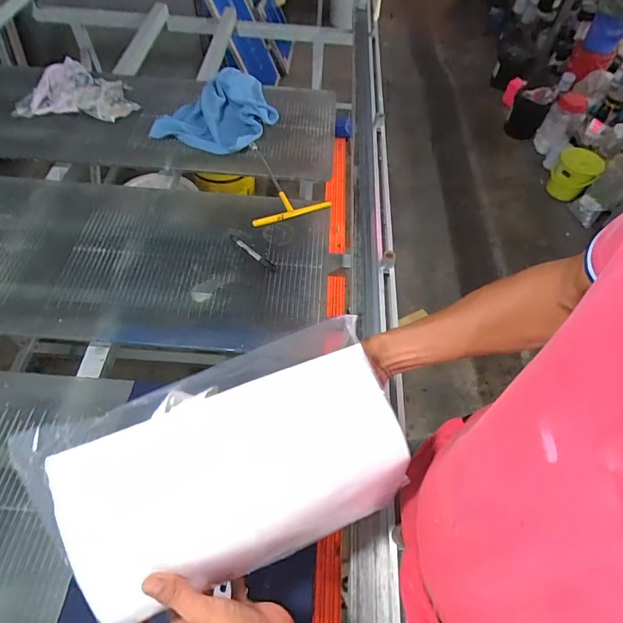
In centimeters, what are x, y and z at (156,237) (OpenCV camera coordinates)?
(-32.6, -15.6, 85.4)

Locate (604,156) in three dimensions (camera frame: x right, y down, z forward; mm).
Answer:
(1295, -683, 1795)

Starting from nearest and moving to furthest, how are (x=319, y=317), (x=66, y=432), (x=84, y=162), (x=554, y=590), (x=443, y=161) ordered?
(x=554, y=590)
(x=66, y=432)
(x=319, y=317)
(x=84, y=162)
(x=443, y=161)

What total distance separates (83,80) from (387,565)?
4.423ft

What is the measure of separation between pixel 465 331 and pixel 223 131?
2.828 ft

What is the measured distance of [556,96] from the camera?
6.164ft

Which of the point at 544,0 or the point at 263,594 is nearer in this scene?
the point at 263,594

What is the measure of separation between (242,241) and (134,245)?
0.222m

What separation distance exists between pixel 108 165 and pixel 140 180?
83 millimetres

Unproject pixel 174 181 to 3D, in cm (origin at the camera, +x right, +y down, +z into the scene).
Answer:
(-34.7, -33.0, 103.0)

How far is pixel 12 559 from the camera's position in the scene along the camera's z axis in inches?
20.88

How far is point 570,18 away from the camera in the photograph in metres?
2.016

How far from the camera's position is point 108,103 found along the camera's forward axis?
3.637 feet

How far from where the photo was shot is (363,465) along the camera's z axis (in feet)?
1.414

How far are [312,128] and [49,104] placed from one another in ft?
2.325

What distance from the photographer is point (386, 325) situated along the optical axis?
74.7 centimetres

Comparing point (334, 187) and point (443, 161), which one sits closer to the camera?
point (334, 187)

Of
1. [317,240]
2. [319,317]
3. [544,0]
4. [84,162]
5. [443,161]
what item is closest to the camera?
[319,317]

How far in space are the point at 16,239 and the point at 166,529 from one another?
2.461 feet

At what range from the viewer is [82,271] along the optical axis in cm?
80.7

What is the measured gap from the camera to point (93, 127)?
1.078 m

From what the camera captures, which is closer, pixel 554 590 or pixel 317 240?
pixel 554 590

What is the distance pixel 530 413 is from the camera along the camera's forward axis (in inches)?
10.87
